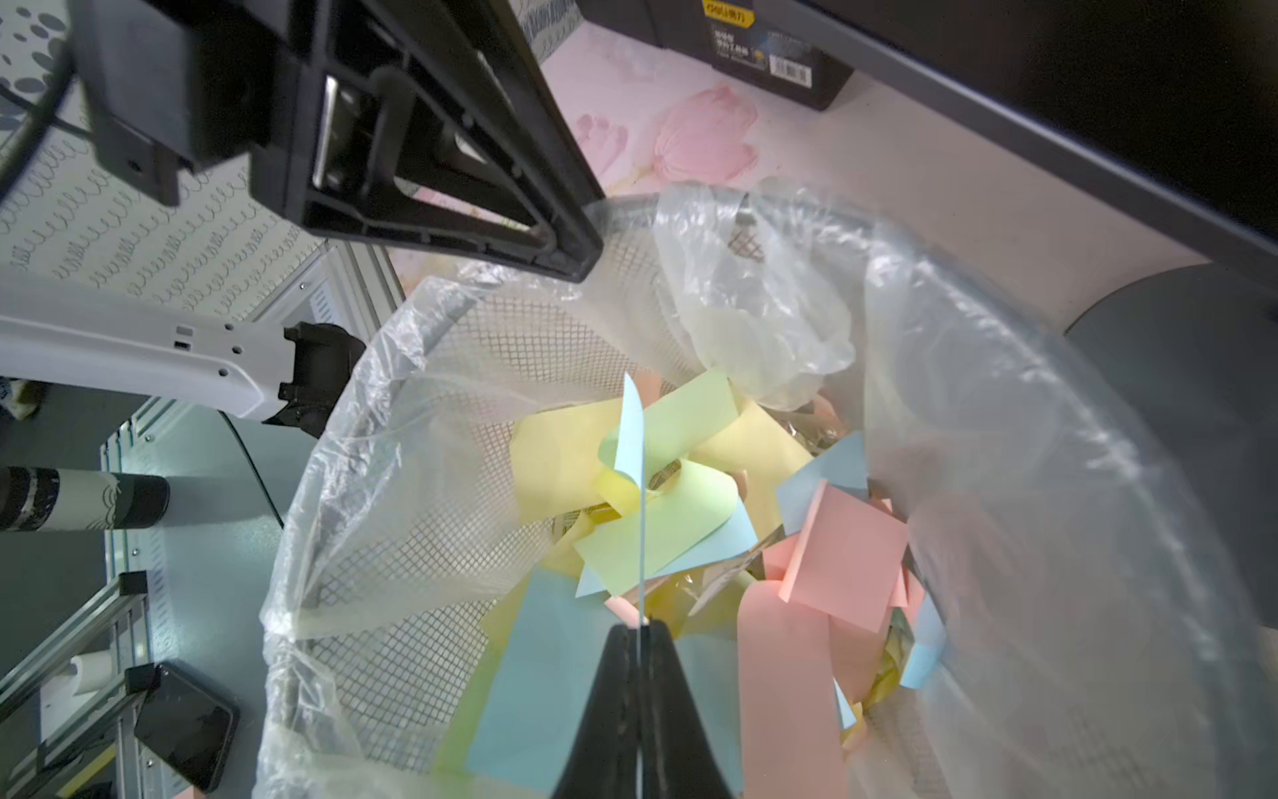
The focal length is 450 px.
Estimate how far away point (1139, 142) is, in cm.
15.4
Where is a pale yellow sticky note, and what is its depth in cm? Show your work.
Pixel: (556, 467)
Endpoints: (561, 409), (578, 508)
Span in the image = sqrt((578 - 561)**2 + (508 - 409)**2) = 100 px
Actual span ~ 4.9 cm
Depth = focal length * actual span / span in the image = 450 * 4.9 / 100 = 22.1 cm
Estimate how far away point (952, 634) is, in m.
0.179
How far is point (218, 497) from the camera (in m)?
0.607
